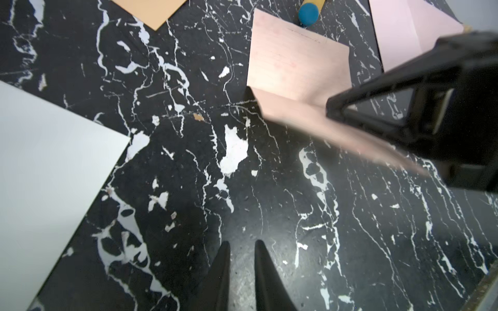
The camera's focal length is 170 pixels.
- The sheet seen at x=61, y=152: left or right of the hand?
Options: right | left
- left
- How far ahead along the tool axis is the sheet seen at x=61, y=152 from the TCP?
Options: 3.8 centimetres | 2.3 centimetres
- 3.8 centimetres
